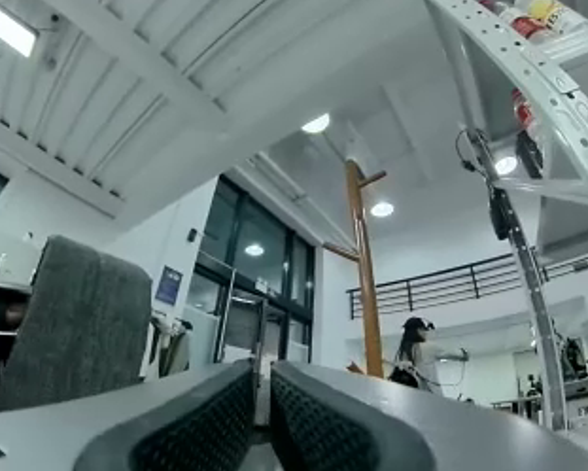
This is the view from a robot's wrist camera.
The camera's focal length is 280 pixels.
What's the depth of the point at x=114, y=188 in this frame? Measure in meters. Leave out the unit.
2.752

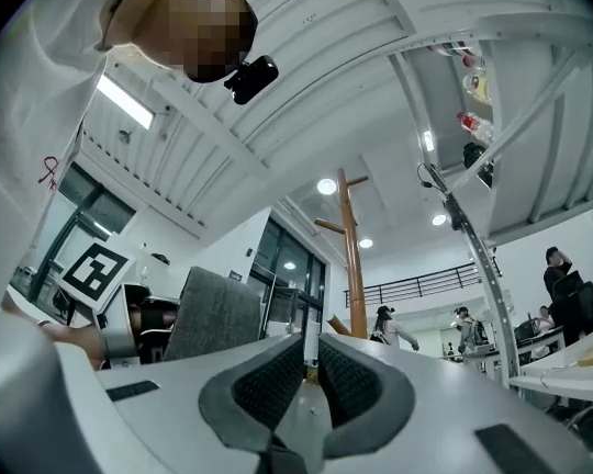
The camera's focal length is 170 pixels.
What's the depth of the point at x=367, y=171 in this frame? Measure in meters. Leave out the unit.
3.724

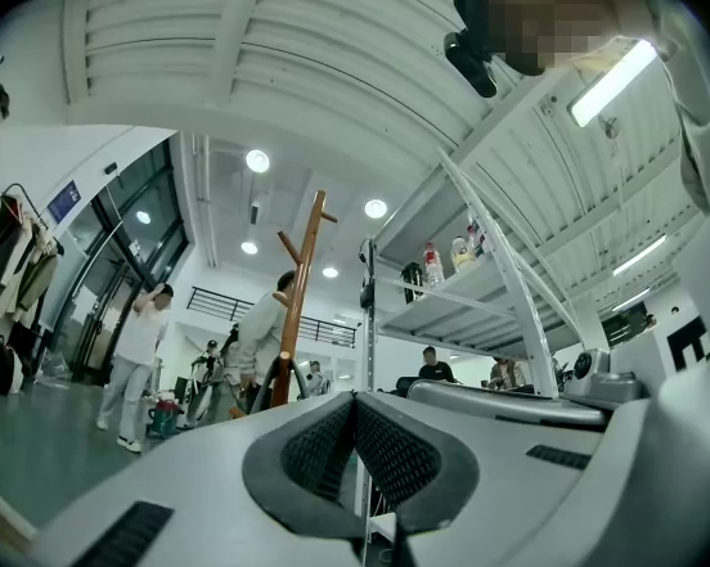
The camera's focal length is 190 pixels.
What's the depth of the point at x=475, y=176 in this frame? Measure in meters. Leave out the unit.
1.557

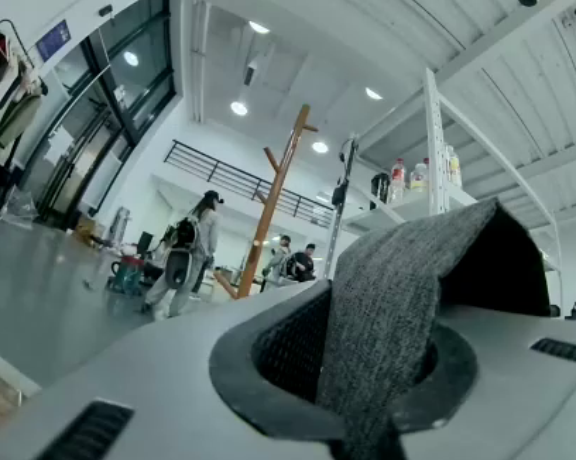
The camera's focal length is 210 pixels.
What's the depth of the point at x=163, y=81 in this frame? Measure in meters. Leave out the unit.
4.002

